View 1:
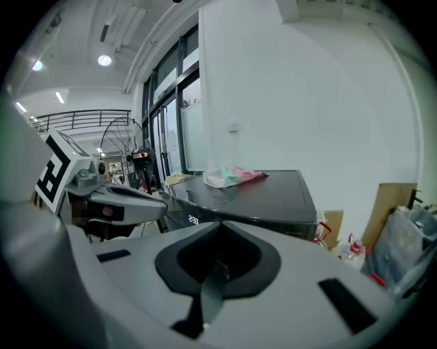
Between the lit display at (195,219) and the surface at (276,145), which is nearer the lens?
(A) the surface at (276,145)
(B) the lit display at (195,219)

B

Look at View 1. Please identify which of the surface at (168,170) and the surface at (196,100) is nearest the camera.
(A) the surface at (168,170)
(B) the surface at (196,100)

B

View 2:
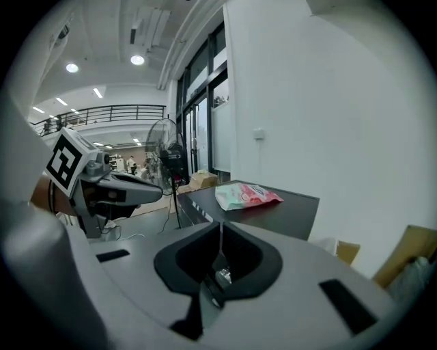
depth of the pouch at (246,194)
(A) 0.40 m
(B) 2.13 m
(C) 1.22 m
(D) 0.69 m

A

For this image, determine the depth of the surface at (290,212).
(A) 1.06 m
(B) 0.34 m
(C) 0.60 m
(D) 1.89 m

B

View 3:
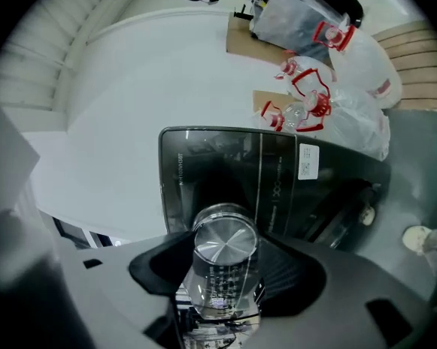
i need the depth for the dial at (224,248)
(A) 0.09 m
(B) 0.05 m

A

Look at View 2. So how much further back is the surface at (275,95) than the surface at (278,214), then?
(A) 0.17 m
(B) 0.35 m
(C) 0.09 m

B

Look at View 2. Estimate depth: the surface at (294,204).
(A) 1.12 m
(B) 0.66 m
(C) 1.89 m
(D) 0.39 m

D

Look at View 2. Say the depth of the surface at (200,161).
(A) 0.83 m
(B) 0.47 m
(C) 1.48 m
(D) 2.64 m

D

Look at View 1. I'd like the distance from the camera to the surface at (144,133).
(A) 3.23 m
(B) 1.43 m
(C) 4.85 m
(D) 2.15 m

A

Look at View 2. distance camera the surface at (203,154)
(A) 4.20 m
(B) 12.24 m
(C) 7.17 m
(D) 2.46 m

D

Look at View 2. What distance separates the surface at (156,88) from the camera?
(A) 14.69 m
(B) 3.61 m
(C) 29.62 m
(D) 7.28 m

B

